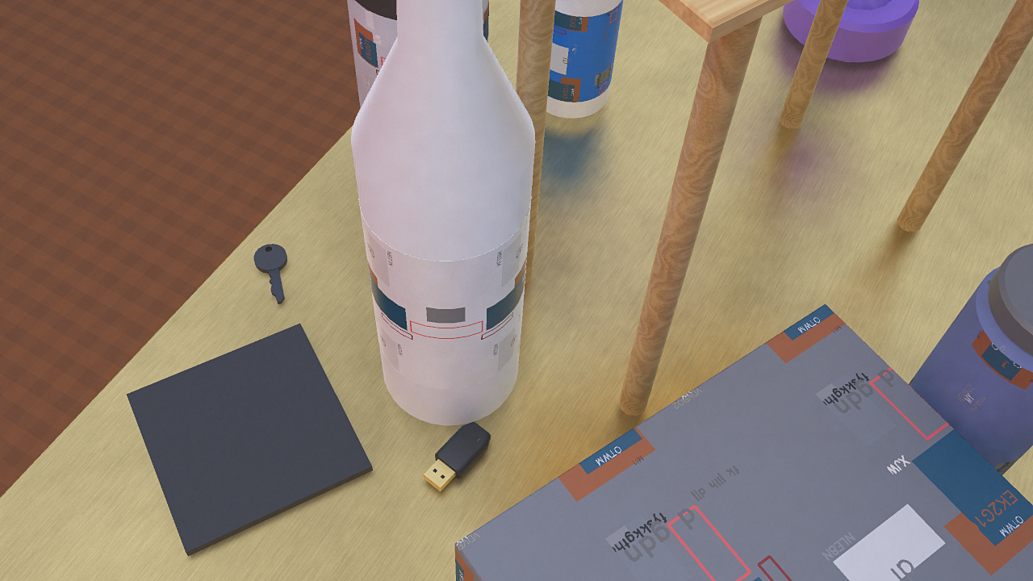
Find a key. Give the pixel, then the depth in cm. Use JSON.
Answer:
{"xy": [272, 266], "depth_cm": 60.4}

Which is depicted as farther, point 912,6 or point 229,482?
point 912,6

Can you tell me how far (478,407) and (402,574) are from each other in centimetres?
9.4

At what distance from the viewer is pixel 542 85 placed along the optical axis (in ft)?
1.568

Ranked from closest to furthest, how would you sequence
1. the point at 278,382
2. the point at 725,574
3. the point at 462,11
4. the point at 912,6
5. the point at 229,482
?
the point at 462,11
the point at 725,574
the point at 229,482
the point at 278,382
the point at 912,6

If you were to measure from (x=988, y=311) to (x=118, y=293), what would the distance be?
1.379 m

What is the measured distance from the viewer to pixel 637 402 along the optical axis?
54.7 centimetres

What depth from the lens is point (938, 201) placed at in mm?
657

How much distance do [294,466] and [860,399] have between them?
287 millimetres

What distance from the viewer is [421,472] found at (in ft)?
1.760

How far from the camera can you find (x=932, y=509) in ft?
1.525

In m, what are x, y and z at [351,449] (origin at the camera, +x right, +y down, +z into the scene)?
(-0.087, 0.083, 0.537)

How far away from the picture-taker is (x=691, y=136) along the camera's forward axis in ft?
1.261

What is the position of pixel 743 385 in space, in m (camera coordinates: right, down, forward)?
(0.111, 0.046, 0.498)

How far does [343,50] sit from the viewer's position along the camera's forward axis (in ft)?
6.203

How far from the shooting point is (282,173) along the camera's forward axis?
171.4 cm

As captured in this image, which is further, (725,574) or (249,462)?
(249,462)

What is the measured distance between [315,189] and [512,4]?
22.0 cm
